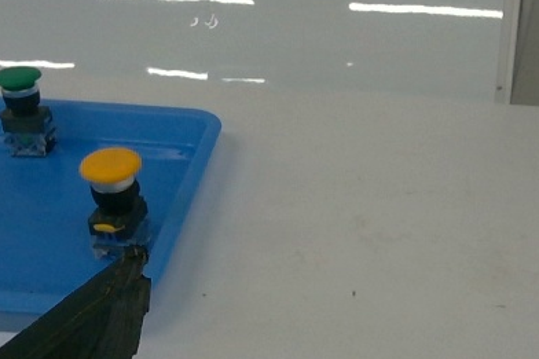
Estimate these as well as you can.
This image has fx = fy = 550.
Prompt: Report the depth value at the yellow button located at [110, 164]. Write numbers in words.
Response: thirty-six centimetres

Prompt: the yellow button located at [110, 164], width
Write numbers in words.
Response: four centimetres

